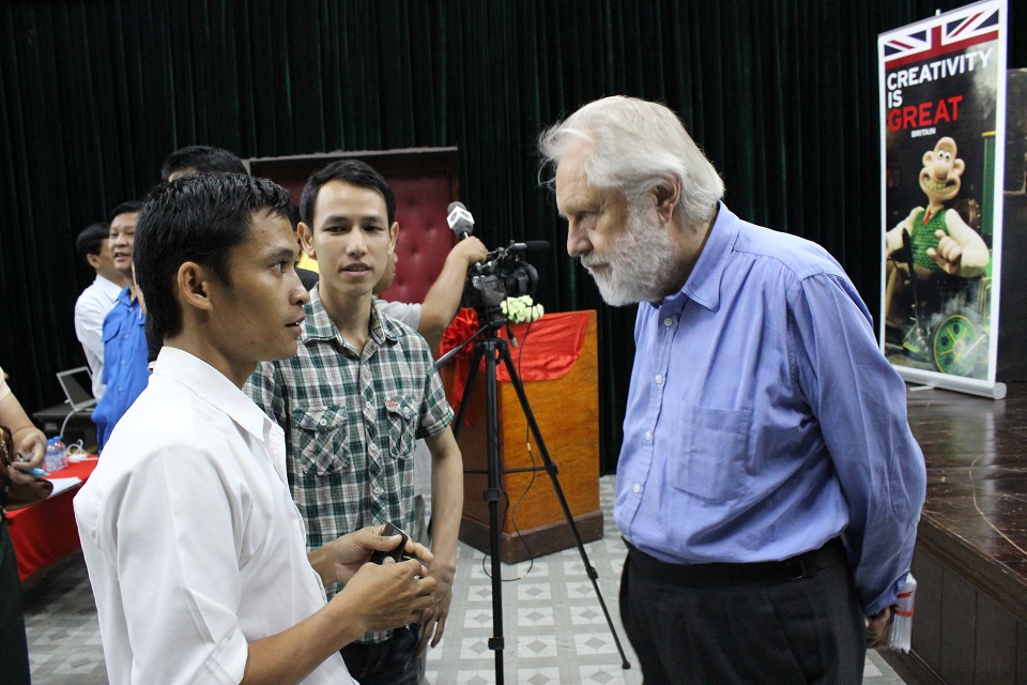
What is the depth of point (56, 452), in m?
3.45
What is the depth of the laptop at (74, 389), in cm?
481.6
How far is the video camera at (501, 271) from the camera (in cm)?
252.3
